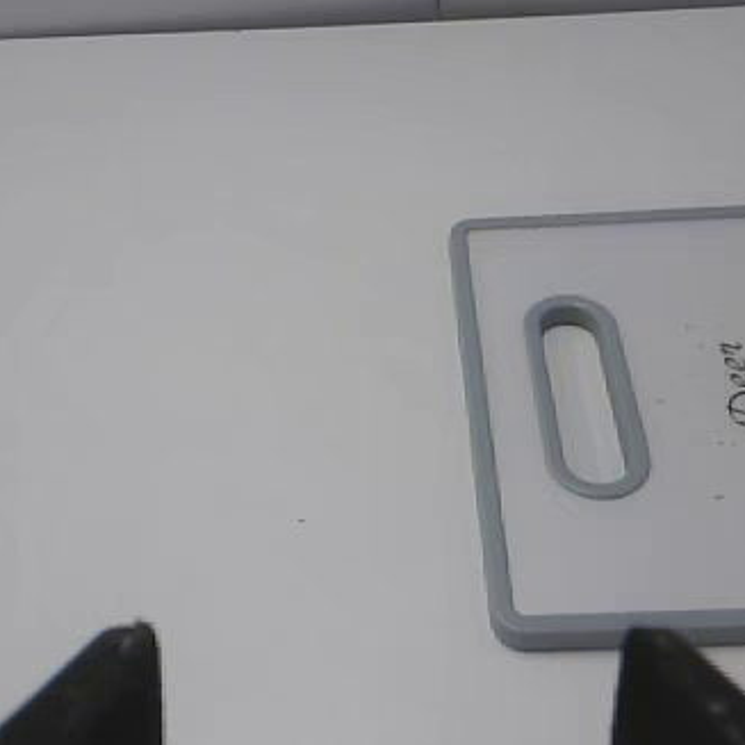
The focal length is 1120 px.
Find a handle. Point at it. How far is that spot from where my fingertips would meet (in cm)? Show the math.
Where the fingertips would meet: at (388, 715), depth ≈ 12.0 cm
Handle: at (575, 310), depth ≈ 49.3 cm
Ahead = object depth − fingertip depth = 49.3 − 12.0 = 37.3 cm
Right of the fingertips ≈ 8.9 cm
Down from the fingertips ≈ -7.8 cm
Distance = √(ahead² + right² + down²) = √(37.3² + 8.9² + (-7.8)²) = 39.1 cm
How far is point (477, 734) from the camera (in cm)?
36.8
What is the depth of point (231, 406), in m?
0.470
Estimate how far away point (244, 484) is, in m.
0.442
